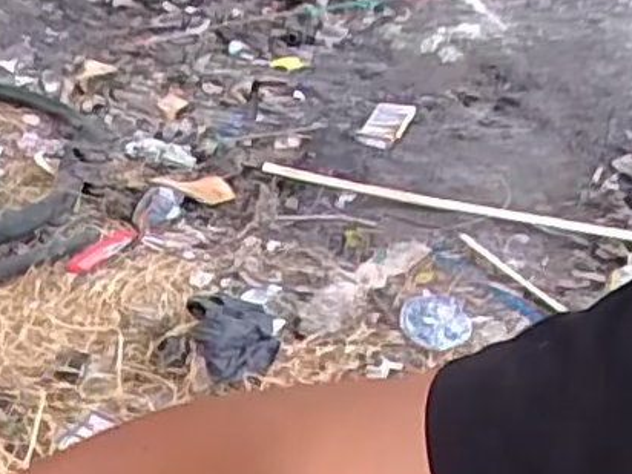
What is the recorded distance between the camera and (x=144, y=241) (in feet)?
4.328

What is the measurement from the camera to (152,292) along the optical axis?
1.213m

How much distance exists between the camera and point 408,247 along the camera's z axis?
1.331 m

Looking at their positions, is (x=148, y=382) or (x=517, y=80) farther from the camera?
(x=517, y=80)

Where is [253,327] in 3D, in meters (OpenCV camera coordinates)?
(-0.073, 0.105, 1.077)

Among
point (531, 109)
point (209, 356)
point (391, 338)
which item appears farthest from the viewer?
point (531, 109)

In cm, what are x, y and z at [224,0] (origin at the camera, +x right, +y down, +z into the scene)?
(-22.2, -57.6, 222.0)

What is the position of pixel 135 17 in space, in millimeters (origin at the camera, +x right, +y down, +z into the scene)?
(-421, -513, 2110)

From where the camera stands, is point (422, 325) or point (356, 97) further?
point (356, 97)

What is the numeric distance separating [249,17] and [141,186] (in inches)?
31.38

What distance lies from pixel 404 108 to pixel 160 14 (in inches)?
29.70

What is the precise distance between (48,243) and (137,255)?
12.6cm

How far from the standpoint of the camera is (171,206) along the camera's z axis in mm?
1368

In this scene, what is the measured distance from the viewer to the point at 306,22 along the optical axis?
2.094 meters

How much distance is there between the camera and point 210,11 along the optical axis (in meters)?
2.131

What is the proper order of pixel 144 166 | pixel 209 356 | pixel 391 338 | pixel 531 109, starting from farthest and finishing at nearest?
pixel 531 109 → pixel 144 166 → pixel 391 338 → pixel 209 356

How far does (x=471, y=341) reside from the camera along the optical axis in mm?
1194

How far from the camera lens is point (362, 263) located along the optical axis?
129.2 centimetres

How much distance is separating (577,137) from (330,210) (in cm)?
52.9

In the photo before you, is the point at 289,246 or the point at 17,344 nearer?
the point at 17,344

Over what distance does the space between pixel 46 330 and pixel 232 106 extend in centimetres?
73.0

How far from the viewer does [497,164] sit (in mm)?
1563

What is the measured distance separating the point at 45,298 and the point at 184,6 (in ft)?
3.904
